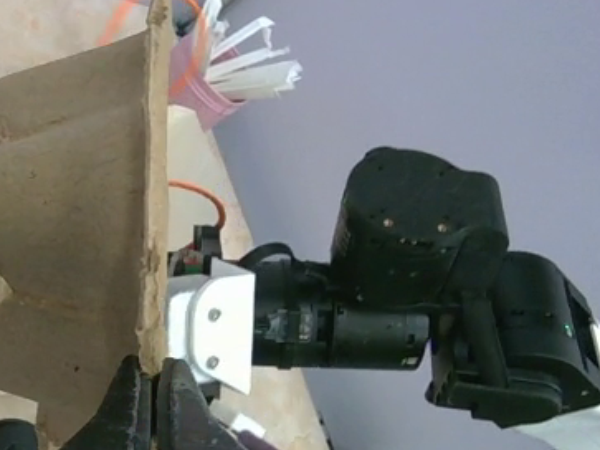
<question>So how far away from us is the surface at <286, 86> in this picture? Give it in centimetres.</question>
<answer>84.6 cm.</answer>
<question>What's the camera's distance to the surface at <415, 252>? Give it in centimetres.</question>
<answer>32.1 cm.</answer>
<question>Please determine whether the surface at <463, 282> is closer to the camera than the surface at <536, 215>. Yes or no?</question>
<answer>Yes.</answer>
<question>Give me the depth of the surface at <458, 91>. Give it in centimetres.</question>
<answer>96.3 cm.</answer>
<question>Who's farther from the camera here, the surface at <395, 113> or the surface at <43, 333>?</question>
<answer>The surface at <395, 113>.</answer>
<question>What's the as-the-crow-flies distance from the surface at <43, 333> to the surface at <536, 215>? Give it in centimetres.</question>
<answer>82.5 cm.</answer>
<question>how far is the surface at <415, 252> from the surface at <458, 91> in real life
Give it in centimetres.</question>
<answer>68.0 cm.</answer>
